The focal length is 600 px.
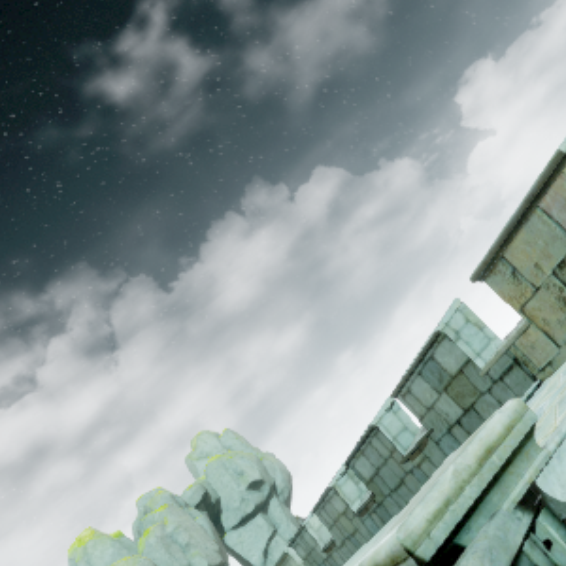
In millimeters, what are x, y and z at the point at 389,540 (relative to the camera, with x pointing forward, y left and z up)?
(2747, -488, -1068)

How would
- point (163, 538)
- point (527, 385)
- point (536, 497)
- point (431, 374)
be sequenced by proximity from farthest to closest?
point (163, 538) > point (431, 374) > point (527, 385) > point (536, 497)

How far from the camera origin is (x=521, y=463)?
9.48 feet

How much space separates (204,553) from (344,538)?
29.2 m

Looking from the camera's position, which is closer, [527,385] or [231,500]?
[527,385]

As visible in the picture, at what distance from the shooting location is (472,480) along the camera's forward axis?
276 centimetres

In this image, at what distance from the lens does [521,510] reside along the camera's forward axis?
280cm

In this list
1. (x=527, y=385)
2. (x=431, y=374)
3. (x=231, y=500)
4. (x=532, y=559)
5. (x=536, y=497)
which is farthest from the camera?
(x=231, y=500)

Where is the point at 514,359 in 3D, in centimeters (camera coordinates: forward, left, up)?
(741, -293, -95)

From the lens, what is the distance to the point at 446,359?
852 centimetres

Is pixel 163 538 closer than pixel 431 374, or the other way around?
pixel 431 374

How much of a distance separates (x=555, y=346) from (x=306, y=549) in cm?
1367

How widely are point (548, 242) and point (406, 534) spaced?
4.31m

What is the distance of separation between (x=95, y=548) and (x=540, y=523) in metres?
44.9

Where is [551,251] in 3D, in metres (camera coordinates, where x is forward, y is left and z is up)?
(6.03, -2.87, 0.32)

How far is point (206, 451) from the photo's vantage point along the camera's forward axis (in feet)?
188

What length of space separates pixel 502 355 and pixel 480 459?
5.10 m

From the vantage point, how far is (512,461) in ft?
9.42

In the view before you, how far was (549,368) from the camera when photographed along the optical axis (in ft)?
23.0

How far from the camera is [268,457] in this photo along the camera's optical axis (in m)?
56.2

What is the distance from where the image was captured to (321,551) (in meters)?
17.4

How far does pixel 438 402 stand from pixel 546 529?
6.58 m

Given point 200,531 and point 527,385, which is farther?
point 200,531
